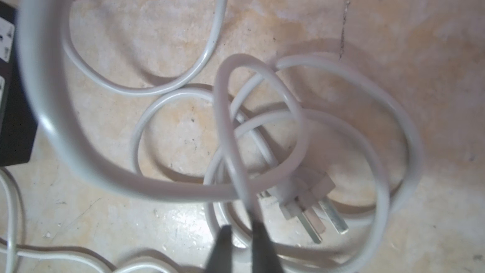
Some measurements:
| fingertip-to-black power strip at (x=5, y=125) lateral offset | 24.4 centimeters left. |
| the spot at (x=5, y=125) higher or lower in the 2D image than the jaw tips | Higher. |
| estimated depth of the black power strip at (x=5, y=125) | 21.7 centimeters. |
